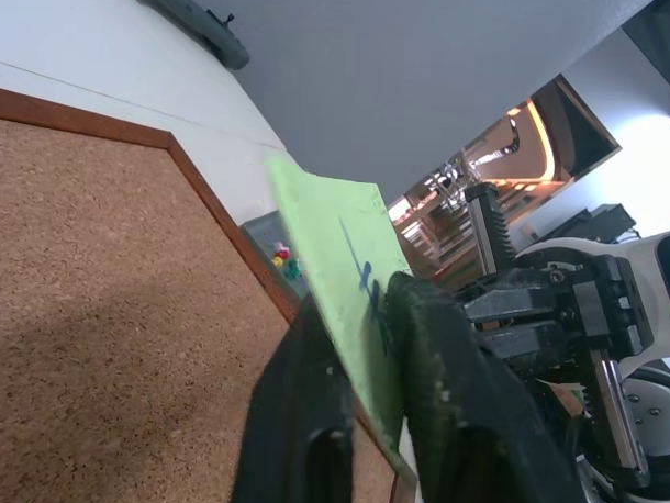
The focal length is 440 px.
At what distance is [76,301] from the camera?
15.7 cm

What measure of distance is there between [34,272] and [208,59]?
533 mm

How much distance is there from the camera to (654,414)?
22.9 cm

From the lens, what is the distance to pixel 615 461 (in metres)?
0.14

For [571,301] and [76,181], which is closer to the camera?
[571,301]

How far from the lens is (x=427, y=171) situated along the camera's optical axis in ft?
2.44

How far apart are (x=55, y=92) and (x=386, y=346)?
0.26 meters

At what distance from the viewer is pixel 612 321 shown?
0.14 m

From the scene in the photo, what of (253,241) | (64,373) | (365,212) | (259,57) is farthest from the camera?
(259,57)

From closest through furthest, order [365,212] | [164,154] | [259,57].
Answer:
[365,212] < [164,154] < [259,57]

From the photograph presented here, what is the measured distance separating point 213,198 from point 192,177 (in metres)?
0.02

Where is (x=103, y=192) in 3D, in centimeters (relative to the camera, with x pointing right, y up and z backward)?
(-11.2, 2.9, -20.9)

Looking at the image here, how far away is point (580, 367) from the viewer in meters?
0.14

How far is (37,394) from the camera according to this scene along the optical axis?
12.6cm

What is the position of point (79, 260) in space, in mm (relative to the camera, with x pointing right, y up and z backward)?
(-102, -4, -171)

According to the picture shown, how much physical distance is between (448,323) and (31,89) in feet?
0.85

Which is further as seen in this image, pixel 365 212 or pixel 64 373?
pixel 64 373

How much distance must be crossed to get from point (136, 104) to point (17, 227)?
7.79 inches

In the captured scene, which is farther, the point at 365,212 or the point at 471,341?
the point at 365,212

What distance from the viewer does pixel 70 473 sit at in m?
0.12

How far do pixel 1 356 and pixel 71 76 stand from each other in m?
0.22

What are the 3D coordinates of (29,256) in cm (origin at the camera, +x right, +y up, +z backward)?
(-10.9, -0.2, -15.3)

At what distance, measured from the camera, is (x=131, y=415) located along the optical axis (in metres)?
0.15
